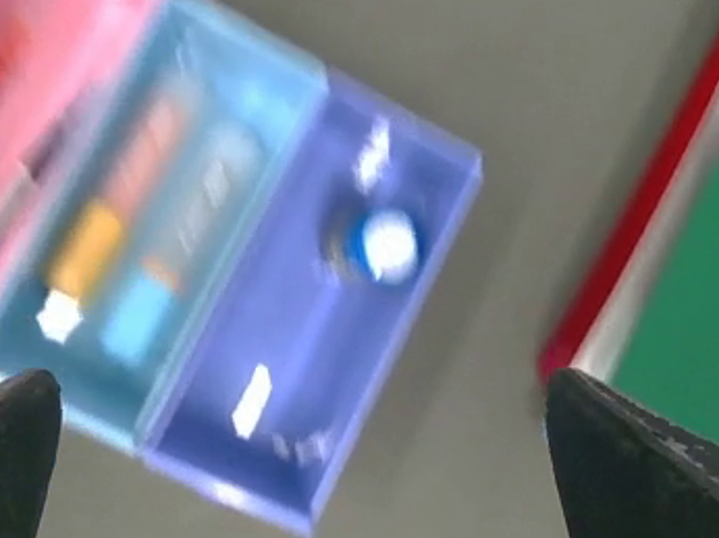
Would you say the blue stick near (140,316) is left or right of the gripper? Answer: left
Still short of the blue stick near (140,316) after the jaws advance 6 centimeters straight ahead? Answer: yes
